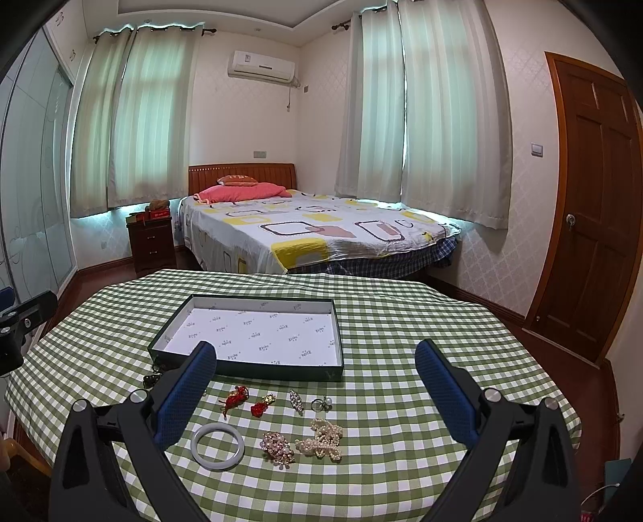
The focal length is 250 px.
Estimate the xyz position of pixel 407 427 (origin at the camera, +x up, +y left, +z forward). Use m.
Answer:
(-0.206, -0.128, 0.270)

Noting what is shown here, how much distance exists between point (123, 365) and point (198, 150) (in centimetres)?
266.1

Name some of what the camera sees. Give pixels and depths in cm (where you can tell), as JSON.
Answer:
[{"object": "ring", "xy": [322, 402]}, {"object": "bed", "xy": [314, 233], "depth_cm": 96.3}, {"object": "pink brooch", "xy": [277, 448], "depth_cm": 23.5}, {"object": "white bangle", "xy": [217, 446]}, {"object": "shallow dark box", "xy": [249, 335], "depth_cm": 46.0}, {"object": "green-checked counter", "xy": [402, 321], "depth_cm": 52.3}]

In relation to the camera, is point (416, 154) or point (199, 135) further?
point (199, 135)

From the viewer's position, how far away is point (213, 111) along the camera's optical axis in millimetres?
2191

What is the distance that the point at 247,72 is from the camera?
2.11 m

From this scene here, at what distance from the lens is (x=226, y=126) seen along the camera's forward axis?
2363 mm

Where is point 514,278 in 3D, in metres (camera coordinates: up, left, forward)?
(-0.014, -1.393, 1.282)

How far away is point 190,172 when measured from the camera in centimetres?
225.5

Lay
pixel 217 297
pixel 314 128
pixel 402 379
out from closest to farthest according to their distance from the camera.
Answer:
1. pixel 402 379
2. pixel 217 297
3. pixel 314 128

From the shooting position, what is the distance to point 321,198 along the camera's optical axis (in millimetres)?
2362

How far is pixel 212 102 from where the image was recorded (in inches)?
83.74

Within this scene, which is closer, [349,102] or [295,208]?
[295,208]

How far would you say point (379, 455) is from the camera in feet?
0.77

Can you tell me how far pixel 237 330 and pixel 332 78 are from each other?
2.92 meters

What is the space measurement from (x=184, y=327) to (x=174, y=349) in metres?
0.07

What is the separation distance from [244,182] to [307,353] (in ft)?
7.60

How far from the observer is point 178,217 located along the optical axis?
7.406 feet
